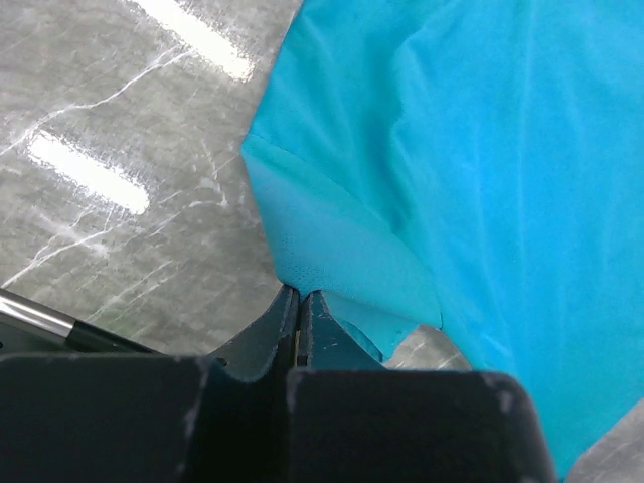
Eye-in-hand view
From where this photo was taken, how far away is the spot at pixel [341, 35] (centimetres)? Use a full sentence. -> The spot at pixel [341, 35] has a depth from the camera of 25.5 cm.
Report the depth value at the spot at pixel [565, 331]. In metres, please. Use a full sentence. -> The distance between the lens and the spot at pixel [565, 331] is 0.372 m.
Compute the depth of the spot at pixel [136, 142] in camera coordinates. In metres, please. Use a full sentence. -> From the lens, the spot at pixel [136, 142] is about 0.241 m away.
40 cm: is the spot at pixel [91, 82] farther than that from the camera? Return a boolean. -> false
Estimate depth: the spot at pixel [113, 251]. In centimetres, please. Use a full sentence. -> The depth of the spot at pixel [113, 251] is 25.5 cm.
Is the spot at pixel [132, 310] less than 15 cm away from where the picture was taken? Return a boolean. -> false
